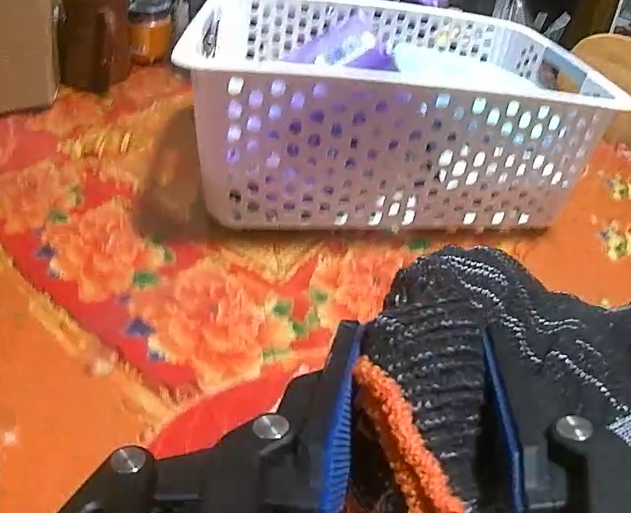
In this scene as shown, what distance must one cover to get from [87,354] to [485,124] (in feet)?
0.87

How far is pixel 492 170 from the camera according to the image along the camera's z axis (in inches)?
11.59

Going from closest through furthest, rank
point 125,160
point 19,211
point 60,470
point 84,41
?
point 60,470 → point 19,211 → point 125,160 → point 84,41

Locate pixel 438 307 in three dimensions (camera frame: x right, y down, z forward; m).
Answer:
(0.030, 0.013, 0.115)

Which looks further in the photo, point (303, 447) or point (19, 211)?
point (19, 211)

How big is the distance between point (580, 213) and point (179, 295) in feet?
1.11

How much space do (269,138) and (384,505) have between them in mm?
215

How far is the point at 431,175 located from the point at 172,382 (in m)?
0.20

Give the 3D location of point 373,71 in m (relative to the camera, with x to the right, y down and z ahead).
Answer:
(0.030, -0.104, 0.254)

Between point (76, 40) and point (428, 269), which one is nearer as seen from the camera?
point (428, 269)

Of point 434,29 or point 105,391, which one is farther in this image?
point 434,29

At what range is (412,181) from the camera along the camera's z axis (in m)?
0.30

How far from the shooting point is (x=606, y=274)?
1.044 ft

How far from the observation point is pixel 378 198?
0.31 metres

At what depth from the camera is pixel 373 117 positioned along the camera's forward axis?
25.8 cm

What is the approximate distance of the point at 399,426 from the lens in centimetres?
8.6

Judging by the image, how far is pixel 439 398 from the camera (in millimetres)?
92

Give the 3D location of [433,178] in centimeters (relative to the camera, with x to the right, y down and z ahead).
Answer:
(7.4, -5.0, 29.5)

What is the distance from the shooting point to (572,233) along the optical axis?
1.171 feet

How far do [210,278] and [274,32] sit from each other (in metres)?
0.24

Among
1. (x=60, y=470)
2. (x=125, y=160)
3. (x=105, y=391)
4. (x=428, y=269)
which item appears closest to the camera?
(x=428, y=269)

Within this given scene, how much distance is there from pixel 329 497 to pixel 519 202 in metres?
0.30

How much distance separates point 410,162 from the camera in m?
0.28
